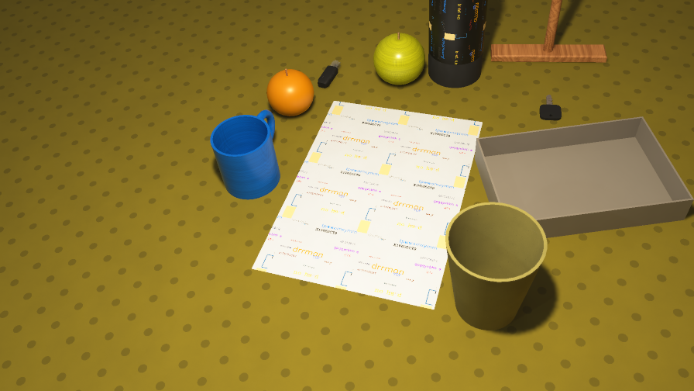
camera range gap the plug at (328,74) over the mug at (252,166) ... 17.2cm
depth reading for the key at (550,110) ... 85.1cm
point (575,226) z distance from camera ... 70.8cm
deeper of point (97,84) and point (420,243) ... Point (97,84)
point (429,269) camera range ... 70.4cm
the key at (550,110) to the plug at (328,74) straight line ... 31.3cm
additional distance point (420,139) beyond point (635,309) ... 18.9cm
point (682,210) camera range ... 70.6cm
